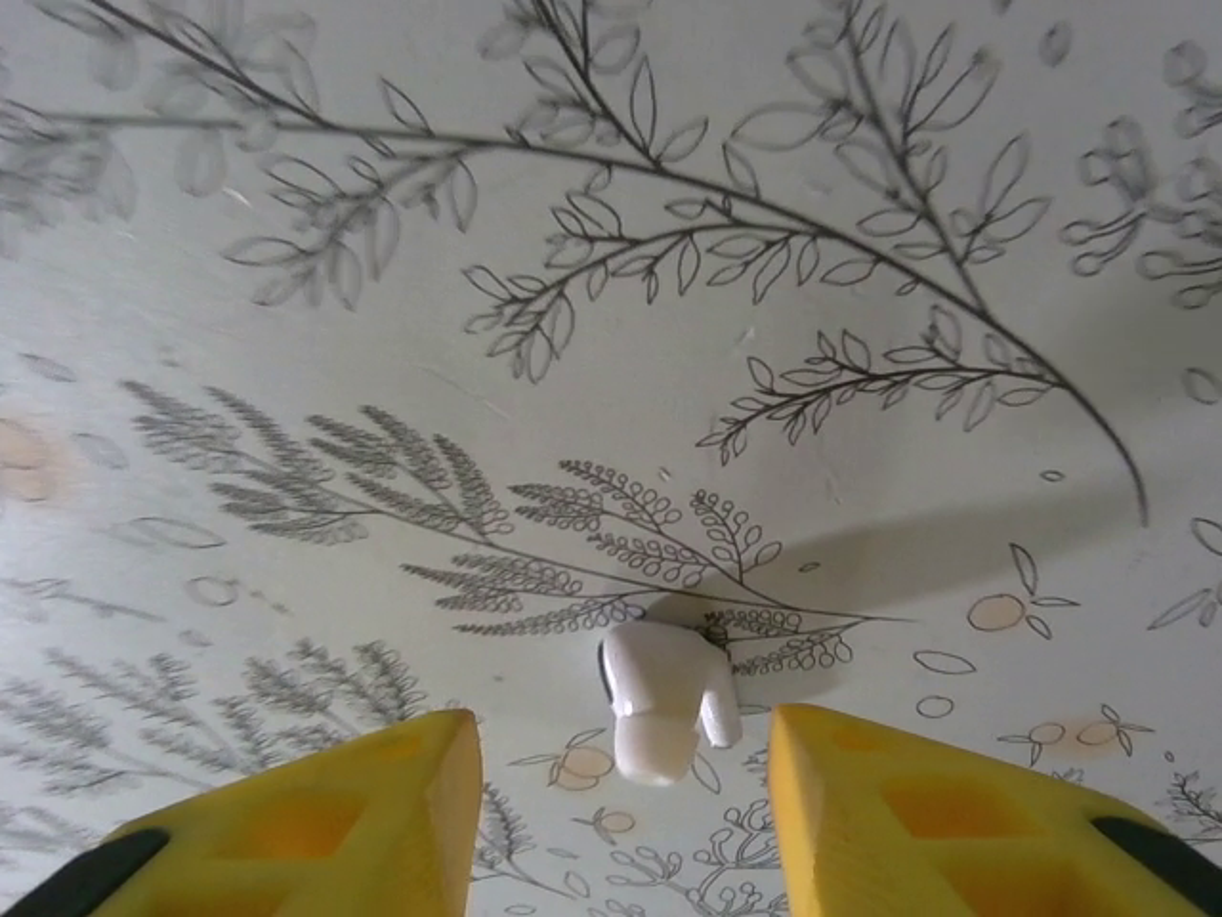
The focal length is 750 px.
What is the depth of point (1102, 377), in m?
0.091
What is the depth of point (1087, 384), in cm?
9.1
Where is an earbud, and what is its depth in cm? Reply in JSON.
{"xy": [669, 679], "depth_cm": 10.6}
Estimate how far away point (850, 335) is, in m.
0.087
